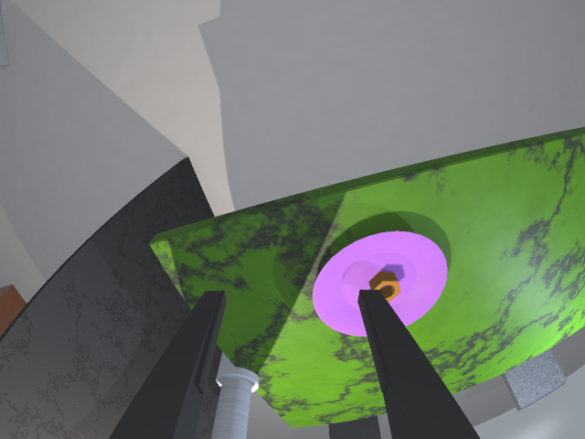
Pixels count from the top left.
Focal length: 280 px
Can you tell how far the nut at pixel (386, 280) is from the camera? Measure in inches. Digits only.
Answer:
13.5
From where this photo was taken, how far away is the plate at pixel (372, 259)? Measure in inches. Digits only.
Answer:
13.8
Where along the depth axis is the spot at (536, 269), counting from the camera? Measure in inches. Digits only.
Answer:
14.6
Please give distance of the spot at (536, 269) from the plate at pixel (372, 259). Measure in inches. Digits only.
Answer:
14.1
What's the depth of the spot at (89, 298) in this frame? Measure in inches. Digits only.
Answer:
16.1
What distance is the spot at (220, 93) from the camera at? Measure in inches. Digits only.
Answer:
34.4
